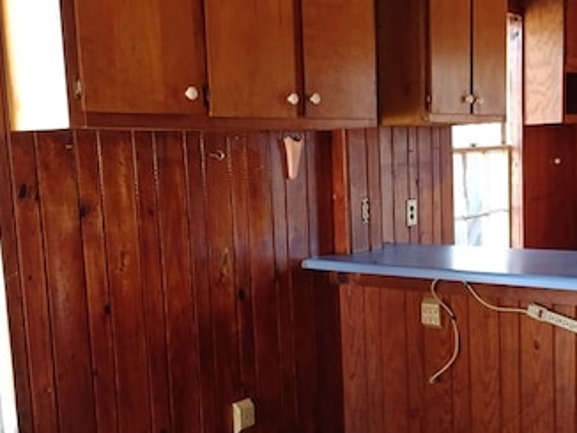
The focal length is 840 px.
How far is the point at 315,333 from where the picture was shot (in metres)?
3.35

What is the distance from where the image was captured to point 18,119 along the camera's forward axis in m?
2.32

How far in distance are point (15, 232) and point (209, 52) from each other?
2.47 feet

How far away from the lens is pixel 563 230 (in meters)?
4.92

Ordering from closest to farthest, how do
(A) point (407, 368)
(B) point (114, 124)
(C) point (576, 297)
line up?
(B) point (114, 124) → (C) point (576, 297) → (A) point (407, 368)

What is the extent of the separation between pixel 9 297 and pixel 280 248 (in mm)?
1122

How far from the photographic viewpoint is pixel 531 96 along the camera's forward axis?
444 cm

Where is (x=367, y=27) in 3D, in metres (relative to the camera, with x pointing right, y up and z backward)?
(0.28, 0.67, -3.02)

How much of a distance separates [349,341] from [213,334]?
72 centimetres

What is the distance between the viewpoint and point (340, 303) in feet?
11.3

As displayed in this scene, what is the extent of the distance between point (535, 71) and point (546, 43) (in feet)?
0.50

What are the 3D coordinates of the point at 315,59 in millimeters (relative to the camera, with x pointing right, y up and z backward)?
(94, 522, -2830)

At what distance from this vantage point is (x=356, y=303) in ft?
11.1

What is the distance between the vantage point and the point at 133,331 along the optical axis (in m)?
2.67

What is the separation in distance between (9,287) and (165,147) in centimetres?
69

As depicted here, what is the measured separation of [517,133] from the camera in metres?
4.51

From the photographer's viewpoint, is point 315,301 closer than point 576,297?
No

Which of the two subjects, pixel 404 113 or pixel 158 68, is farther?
pixel 404 113

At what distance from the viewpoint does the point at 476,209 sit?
172 inches

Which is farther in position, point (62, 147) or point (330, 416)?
point (330, 416)

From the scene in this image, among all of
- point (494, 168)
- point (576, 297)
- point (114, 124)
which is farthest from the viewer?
point (494, 168)

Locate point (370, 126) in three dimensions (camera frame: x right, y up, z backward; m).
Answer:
(0.30, 0.33, -3.08)

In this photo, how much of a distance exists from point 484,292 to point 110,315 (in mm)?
1287
